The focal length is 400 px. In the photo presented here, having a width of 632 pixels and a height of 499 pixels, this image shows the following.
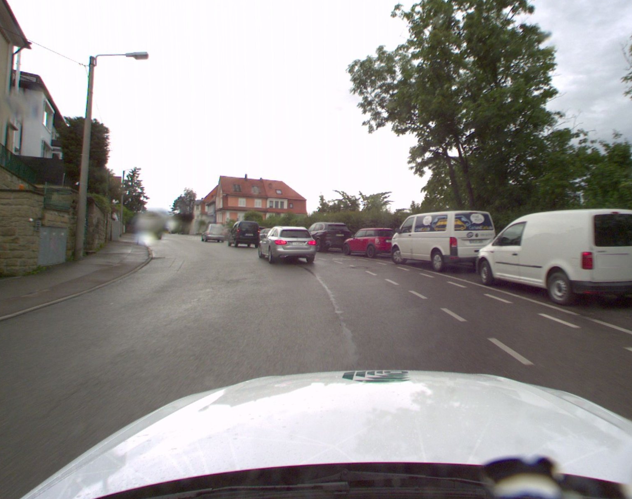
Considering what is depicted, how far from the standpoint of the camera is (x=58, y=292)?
10519 mm

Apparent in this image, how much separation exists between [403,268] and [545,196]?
20.1ft

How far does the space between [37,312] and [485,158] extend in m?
16.7

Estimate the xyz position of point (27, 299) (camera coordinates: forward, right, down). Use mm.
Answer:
(9588, -5995, 1003)

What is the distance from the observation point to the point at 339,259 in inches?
738

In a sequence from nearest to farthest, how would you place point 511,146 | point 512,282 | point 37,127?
1. point 512,282
2. point 511,146
3. point 37,127

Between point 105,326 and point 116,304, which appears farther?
point 116,304

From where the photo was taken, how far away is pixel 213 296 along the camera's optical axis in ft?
31.7

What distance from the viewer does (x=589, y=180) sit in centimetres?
1195

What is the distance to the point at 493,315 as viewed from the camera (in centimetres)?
667

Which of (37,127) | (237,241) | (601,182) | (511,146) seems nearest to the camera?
(601,182)

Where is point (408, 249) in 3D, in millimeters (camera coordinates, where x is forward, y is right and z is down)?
(14675, 3536, -10)

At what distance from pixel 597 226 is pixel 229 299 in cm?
743

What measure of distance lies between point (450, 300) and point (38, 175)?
31.0 metres

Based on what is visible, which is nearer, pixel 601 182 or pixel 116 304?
pixel 116 304

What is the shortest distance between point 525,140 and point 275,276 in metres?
10.7

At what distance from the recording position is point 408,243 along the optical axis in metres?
14.6

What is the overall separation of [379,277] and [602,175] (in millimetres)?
7305

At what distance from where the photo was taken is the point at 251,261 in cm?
1801

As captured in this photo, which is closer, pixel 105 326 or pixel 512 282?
pixel 105 326

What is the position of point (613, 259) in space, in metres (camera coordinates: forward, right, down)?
(6.46, 5.28, 0.19)

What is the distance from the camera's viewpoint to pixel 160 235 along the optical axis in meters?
49.8

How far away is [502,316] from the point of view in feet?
21.7
